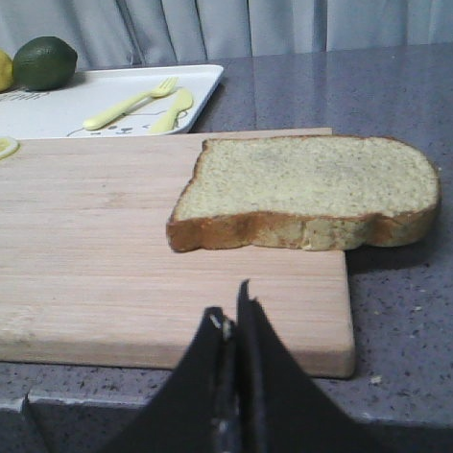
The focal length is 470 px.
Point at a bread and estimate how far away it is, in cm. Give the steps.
Pixel: (305, 189)
Edge pixels: (181, 194), (439, 192)
Span in the image = sqrt((439 - 181)^2 + (194 - 192)^2) = 258 px
Physical span: about 13.7 cm
Distance from the camera = focal length * physical span / span in the image = 470 * 13.7 / 258 = 25.0 cm
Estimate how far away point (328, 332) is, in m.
0.188
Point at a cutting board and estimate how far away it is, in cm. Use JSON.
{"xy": [66, 262], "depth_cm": 25.1}
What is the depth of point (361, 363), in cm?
19.3
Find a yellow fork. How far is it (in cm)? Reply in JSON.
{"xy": [131, 102], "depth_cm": 51.9}
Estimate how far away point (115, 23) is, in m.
0.730
